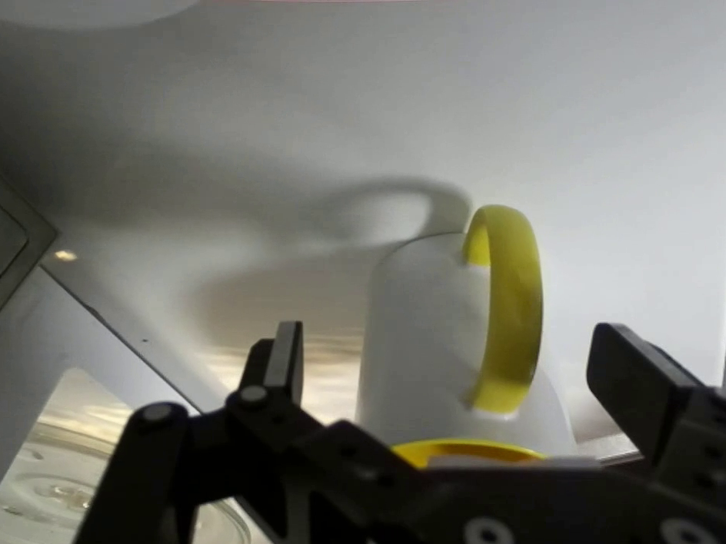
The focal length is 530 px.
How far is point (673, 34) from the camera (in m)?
0.16
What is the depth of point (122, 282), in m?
0.28
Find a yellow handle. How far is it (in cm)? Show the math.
Position in the image: (499, 243)
Opposite edges: (499, 206), (510, 411)
Apparent size = √((510 - 499)² + (411 - 206)²) = 205 px
True size ≈ 7.0 cm
Distance from the camera = focal length · true size / apparent size = 530 · 7.0 / 205 = 18.1 cm
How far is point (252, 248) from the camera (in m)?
0.25
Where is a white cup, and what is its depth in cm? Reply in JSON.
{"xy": [455, 386], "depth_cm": 17.0}
